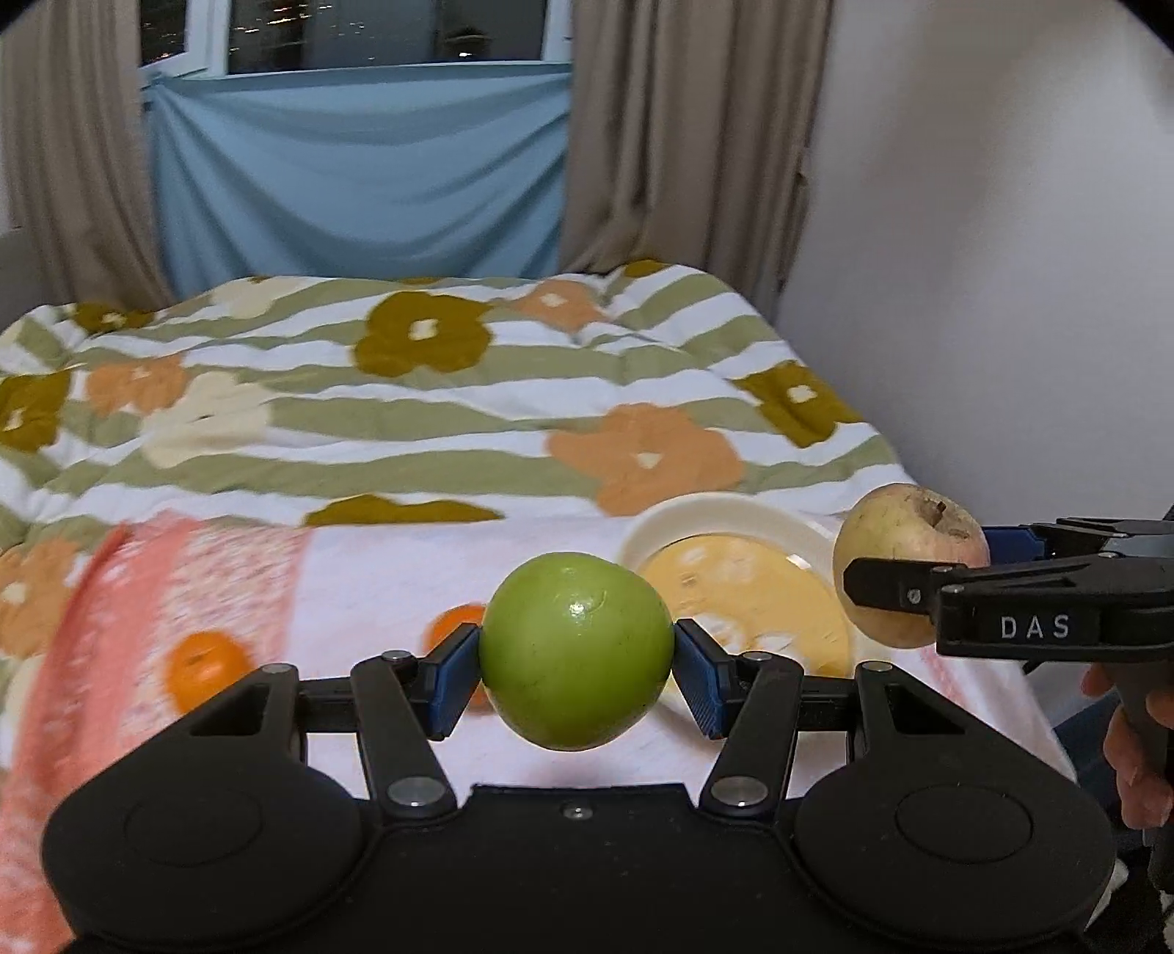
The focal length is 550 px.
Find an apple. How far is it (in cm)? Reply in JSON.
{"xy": [577, 634], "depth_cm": 12.7}
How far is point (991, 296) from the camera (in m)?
0.741
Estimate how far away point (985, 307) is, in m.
0.762
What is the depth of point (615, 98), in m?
0.963
